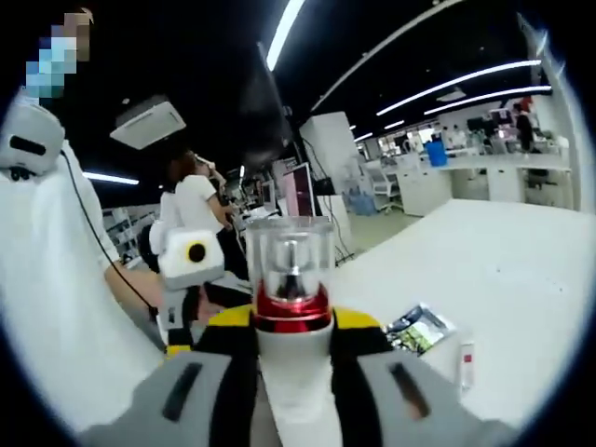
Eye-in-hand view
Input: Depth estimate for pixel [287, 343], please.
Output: 8.2 centimetres
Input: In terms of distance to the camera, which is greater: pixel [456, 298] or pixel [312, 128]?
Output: pixel [312, 128]
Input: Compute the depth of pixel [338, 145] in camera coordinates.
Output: 446.9 centimetres
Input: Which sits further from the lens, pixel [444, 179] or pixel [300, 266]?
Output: pixel [444, 179]
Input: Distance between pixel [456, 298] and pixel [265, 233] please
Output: 46.1 centimetres
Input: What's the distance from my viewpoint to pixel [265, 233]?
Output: 9.0 centimetres
